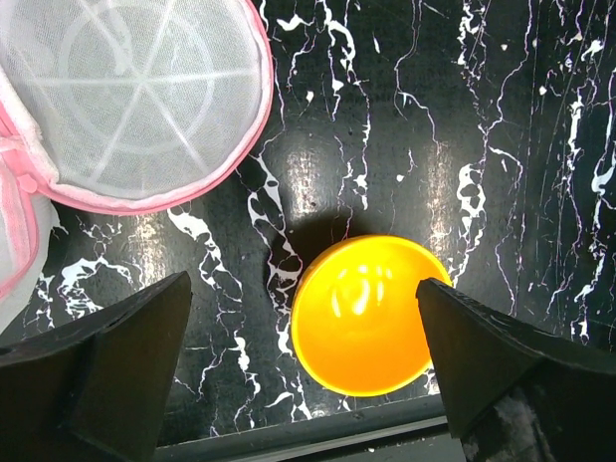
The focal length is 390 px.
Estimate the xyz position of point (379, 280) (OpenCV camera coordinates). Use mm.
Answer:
(52, 36, 281)

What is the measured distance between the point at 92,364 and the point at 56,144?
0.195 metres

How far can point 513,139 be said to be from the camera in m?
0.307

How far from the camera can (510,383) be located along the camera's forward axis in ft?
0.269

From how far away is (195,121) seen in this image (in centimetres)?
24.8

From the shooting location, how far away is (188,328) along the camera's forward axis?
0.938 ft

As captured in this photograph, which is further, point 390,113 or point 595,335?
point 595,335

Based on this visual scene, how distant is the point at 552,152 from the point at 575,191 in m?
0.044

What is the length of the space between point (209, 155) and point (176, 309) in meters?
0.135

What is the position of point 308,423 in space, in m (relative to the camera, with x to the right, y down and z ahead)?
(0.001, 0.163, 0.326)

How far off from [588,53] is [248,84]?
0.898 feet

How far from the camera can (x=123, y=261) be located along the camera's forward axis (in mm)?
267

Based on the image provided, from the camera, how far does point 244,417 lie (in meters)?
0.311

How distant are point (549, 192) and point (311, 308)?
229 millimetres

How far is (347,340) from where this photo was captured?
0.282 m

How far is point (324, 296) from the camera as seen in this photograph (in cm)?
27.0

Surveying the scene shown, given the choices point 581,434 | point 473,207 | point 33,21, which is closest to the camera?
point 581,434

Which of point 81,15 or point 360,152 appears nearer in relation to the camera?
point 81,15

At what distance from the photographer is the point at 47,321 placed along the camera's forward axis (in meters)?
0.265

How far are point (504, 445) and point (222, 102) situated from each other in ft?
0.746

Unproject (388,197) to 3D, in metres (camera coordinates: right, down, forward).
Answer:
(0.062, -0.025, 0.296)

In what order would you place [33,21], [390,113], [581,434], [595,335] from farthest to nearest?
1. [595,335]
2. [390,113]
3. [33,21]
4. [581,434]

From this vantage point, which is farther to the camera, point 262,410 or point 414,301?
point 262,410
